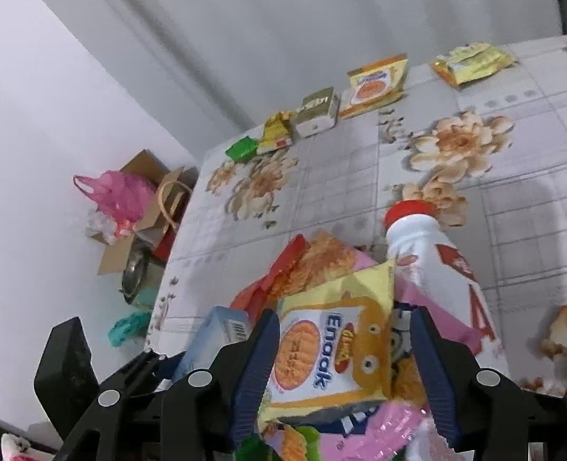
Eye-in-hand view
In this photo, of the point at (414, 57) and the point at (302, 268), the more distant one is the point at (414, 57).
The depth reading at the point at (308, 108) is four hundred thirty-six millimetres.
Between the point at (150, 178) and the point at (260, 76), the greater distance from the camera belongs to the point at (150, 178).
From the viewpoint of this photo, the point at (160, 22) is nine hundred sixty-two millimetres away.
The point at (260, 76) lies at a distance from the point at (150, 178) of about six hundred eighteen millimetres.
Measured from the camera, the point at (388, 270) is one hundred fifty-five millimetres away.
